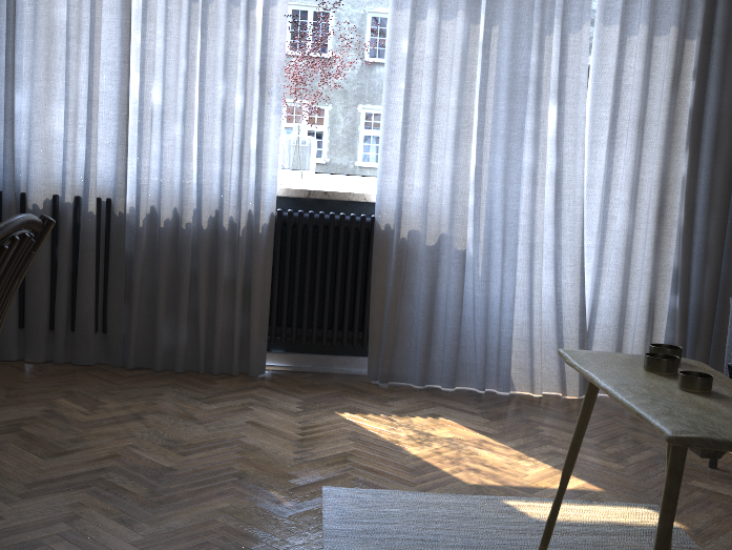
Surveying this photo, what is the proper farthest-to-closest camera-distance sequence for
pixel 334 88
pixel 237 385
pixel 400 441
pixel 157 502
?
pixel 334 88 > pixel 237 385 > pixel 400 441 > pixel 157 502

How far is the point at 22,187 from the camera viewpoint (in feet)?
13.2

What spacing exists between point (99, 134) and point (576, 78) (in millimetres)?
2059

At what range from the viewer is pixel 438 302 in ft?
13.6

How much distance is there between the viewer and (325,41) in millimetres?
3981

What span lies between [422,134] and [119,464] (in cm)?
200

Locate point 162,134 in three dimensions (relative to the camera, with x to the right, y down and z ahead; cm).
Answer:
(-87, -60, 397)

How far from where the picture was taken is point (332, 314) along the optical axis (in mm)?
4302

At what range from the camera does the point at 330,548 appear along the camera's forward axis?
7.45 feet

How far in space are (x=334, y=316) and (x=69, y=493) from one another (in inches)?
71.2

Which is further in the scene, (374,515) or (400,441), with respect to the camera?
(400,441)

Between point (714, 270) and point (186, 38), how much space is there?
8.23 ft

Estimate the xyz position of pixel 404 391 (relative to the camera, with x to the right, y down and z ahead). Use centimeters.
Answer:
(17, 51, 403)

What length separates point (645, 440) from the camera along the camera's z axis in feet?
11.5

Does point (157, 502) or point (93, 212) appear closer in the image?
point (157, 502)

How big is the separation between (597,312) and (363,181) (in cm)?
124

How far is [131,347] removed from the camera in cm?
405

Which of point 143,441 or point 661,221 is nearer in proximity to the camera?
point 143,441

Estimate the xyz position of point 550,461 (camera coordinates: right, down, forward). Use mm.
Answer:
(627, 631, 3152)

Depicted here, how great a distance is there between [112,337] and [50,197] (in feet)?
2.17

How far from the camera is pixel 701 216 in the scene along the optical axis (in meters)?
4.15

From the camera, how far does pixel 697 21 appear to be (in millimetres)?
4031

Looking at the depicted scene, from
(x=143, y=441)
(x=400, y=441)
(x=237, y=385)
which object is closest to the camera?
(x=143, y=441)
